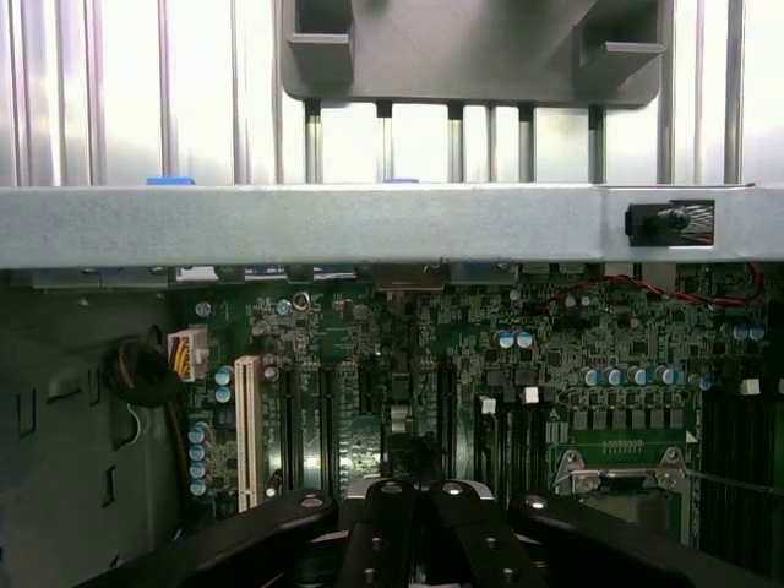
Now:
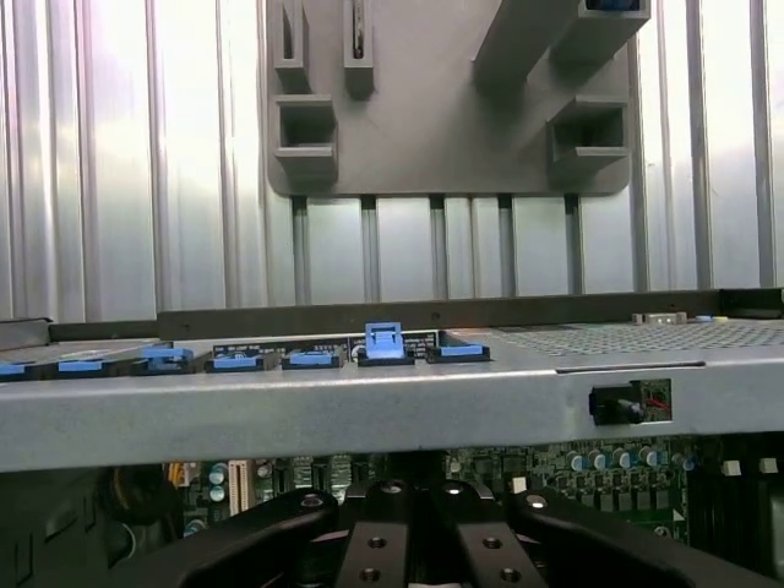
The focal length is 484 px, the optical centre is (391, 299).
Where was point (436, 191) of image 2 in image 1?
[456, 97]
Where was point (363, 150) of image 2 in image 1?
[380, 50]
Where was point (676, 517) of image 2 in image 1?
[689, 439]
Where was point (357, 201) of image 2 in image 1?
[372, 106]
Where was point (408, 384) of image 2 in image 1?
[431, 192]
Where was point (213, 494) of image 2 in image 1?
[219, 395]
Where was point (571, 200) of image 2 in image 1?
[595, 113]
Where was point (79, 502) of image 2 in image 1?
[83, 374]
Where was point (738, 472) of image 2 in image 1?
[757, 390]
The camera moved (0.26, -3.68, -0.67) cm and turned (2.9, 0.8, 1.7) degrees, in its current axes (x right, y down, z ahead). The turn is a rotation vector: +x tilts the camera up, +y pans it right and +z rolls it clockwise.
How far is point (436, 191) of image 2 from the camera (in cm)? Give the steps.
Same point in image 1: (456, 97)
Lens distortion: small
Without the rotation = (456, 97) rotated by (-2.9, -0.8, -1.7) degrees = (442, 124)
Shift in y = 124 - 191 = -67 px
Pixels from centre = 124 - 299 = -175 px
Depth = (focal length × move down - pixels from centre × move ahead) / shift = (484 × (-3.68) - (-175) × (-0.67)) / (-67) = (-1781.12 - 117.25) / (-67) = -1898.37 / (-67) = 28.3 cm
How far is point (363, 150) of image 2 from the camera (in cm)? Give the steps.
Same point in image 1: (380, 50)
Lens distortion: small
Without the rotation = (380, 50) rotated by (-2.9, -0.8, -1.7) degrees = (367, 81)
Shift in y = 81 - 150 = -69 px
Pixels from centre = 81 - 299 = -218 px
Depth = (focal length × move down - pixels from centre × move ahead) / shift = (484 × (-3.68) - (-218) × (-0.67)) / (-69) = (-1781.12 - 146.06) / (-69) = -1927.18 / (-69) = 27.9 cm
